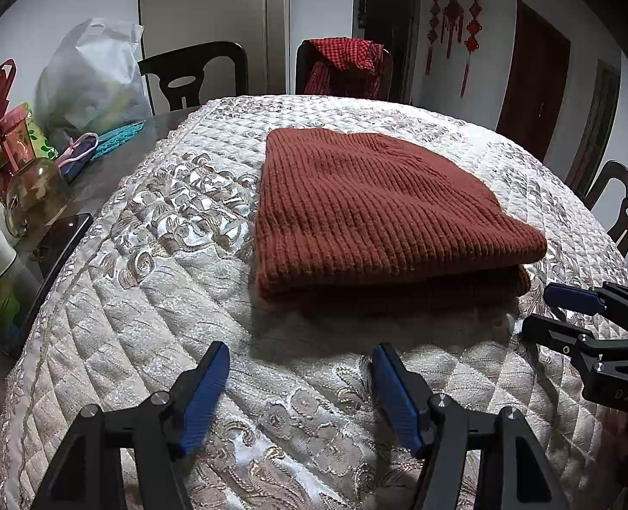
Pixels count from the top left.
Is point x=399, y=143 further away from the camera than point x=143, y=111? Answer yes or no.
No
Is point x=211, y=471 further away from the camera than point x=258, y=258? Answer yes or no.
No
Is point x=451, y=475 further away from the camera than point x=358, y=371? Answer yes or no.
No
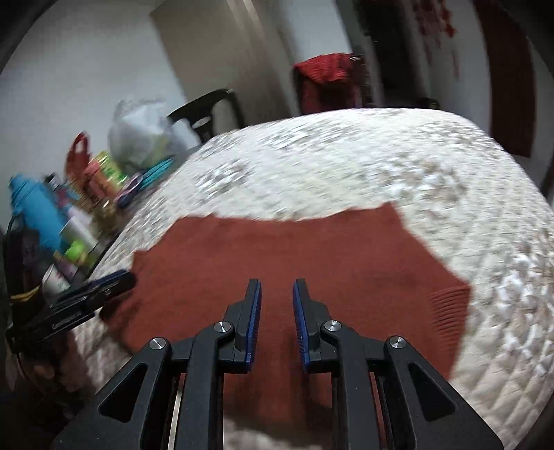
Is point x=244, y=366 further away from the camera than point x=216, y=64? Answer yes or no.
No
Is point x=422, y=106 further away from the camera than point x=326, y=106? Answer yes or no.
Yes
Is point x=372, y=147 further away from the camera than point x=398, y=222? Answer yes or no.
Yes
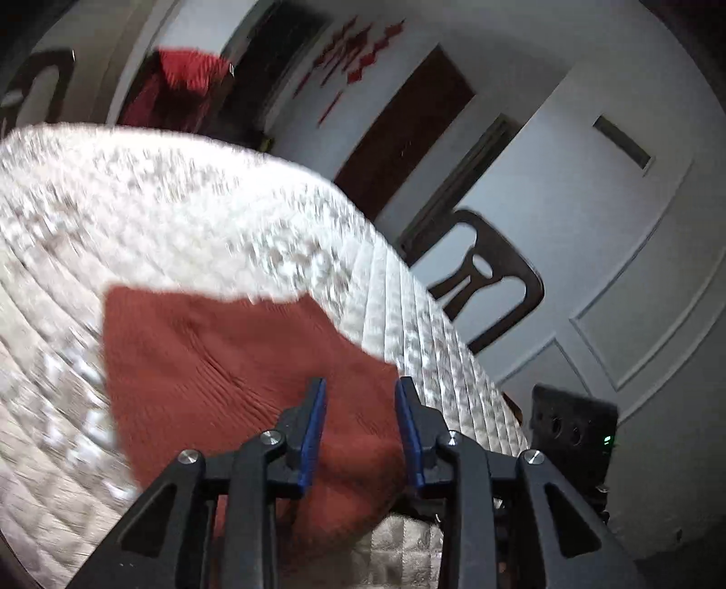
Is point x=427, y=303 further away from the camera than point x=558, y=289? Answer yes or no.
No
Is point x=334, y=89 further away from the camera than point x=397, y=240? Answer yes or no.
No
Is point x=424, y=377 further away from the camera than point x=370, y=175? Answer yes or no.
No
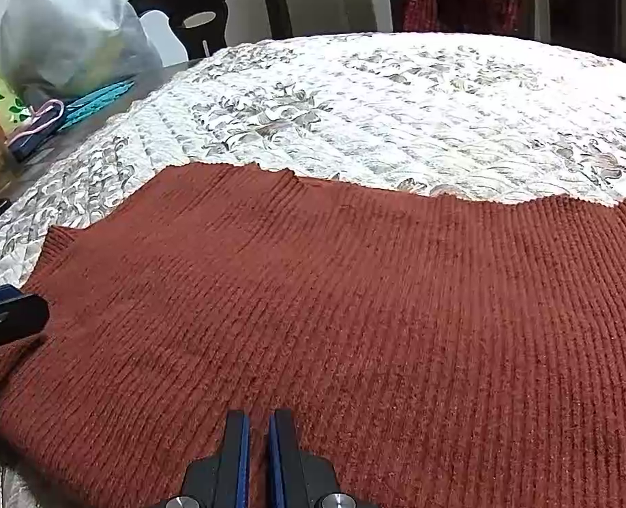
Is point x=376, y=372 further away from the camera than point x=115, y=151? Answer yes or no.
No
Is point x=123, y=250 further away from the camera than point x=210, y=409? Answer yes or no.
Yes
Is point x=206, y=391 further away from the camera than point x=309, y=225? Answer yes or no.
No
